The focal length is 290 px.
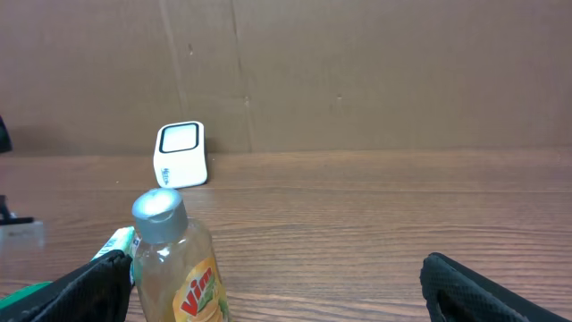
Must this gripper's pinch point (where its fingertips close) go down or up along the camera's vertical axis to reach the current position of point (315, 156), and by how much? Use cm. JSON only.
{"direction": "up", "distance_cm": 4.0}

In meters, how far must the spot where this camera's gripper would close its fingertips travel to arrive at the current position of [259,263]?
0.27

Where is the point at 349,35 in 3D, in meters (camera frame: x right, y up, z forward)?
(0.120, 0.228, 0.530)

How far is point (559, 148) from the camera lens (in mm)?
553

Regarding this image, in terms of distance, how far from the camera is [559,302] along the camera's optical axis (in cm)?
27.3

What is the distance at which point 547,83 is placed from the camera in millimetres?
515

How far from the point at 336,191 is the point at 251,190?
0.475 ft

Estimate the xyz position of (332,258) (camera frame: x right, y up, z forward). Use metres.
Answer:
(0.058, -0.118, 0.348)

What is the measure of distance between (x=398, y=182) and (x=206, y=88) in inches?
16.63

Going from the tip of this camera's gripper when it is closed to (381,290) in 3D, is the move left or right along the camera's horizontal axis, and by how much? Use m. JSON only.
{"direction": "right", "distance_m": 0.102}

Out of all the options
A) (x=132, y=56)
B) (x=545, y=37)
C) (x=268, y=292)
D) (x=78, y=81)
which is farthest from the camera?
(x=78, y=81)

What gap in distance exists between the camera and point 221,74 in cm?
59.8

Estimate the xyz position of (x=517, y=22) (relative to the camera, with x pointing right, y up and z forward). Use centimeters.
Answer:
(39.3, 23.0, 48.3)

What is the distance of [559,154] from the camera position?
0.54 meters

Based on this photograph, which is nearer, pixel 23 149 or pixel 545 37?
pixel 545 37

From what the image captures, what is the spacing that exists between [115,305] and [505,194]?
521 millimetres

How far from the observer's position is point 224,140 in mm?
663

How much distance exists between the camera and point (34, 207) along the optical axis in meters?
0.51

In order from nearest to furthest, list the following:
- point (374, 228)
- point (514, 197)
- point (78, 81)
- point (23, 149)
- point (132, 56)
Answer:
point (374, 228) → point (514, 197) → point (132, 56) → point (78, 81) → point (23, 149)

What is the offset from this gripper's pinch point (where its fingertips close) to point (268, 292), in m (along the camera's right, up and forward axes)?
(-0.016, -0.107, 0.215)

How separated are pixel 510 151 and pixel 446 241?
33.4 centimetres

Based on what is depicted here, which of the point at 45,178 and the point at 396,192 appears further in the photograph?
the point at 45,178

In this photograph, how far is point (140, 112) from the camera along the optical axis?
0.67m

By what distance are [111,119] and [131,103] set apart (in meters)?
0.08

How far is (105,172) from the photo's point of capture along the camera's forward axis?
62.3 cm

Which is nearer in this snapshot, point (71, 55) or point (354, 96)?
point (354, 96)

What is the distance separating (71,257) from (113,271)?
1.288 ft
